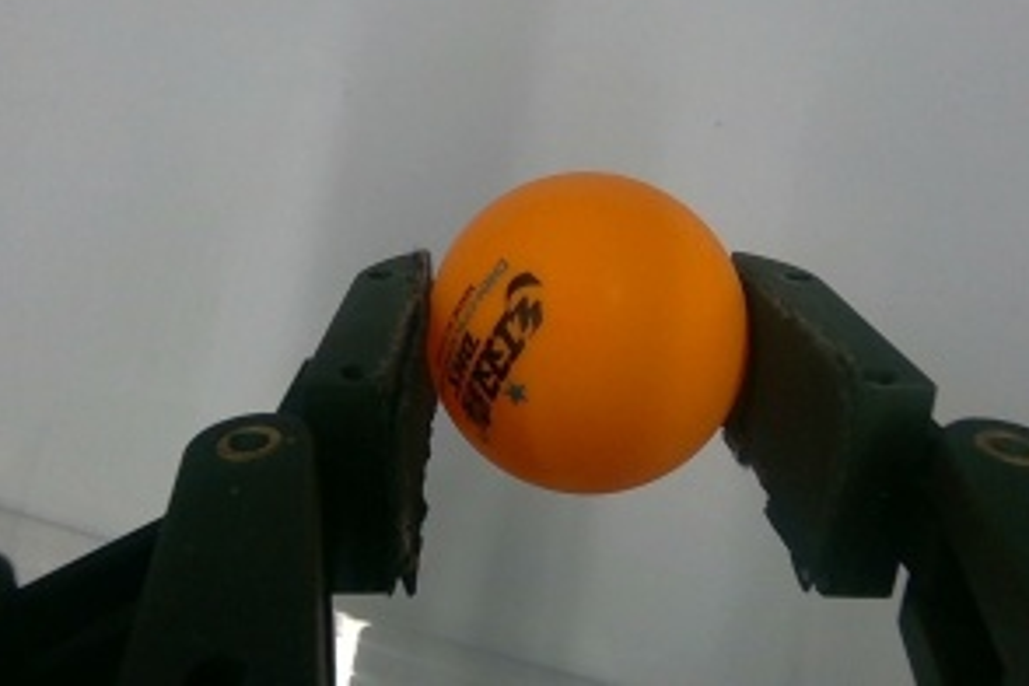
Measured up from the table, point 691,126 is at 0.0 centimetres.
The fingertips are 12.6 centimetres off the table.
